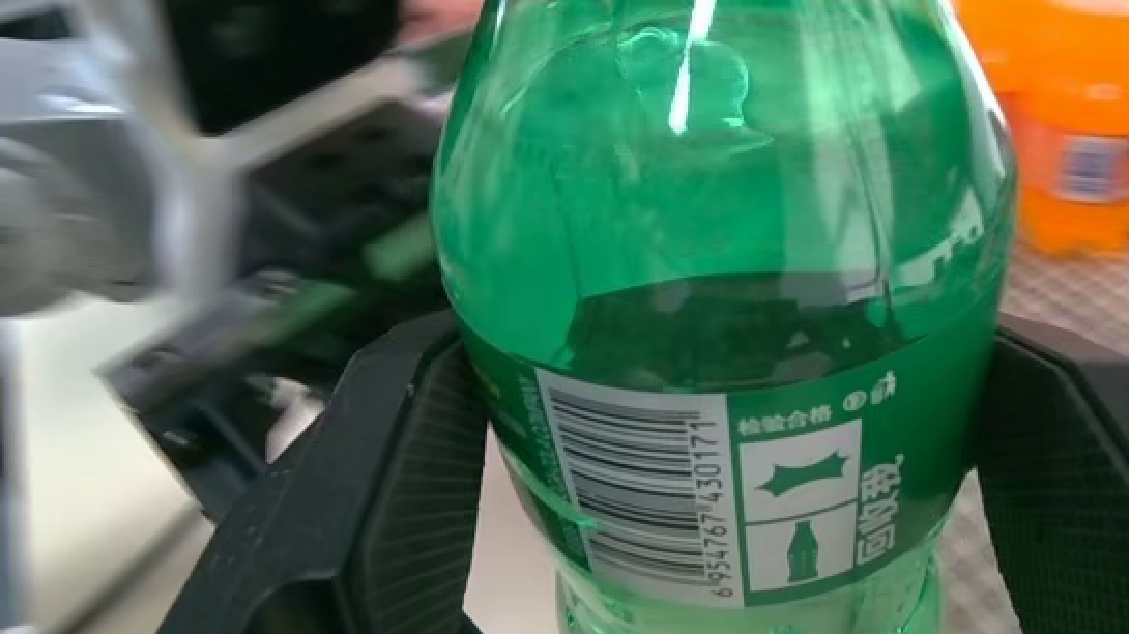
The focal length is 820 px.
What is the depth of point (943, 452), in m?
0.078
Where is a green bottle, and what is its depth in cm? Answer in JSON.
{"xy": [767, 454], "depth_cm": 6.8}
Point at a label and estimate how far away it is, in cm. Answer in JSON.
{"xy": [761, 496], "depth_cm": 7.1}
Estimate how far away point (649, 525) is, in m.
0.076
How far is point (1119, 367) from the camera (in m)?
0.075
